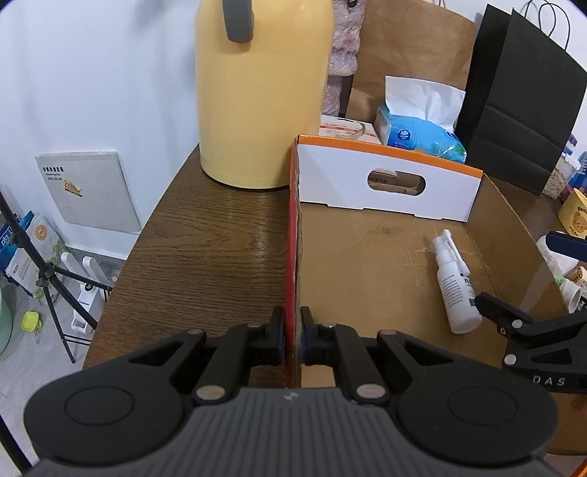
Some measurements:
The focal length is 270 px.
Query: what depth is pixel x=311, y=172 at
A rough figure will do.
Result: 0.25 meters
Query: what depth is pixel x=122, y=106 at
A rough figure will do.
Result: 0.51 meters
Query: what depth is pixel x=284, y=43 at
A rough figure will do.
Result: 0.18 meters
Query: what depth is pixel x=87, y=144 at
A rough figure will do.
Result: 0.58 meters
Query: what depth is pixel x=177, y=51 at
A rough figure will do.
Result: 0.41 meters
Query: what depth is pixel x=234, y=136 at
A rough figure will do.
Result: 0.24 meters
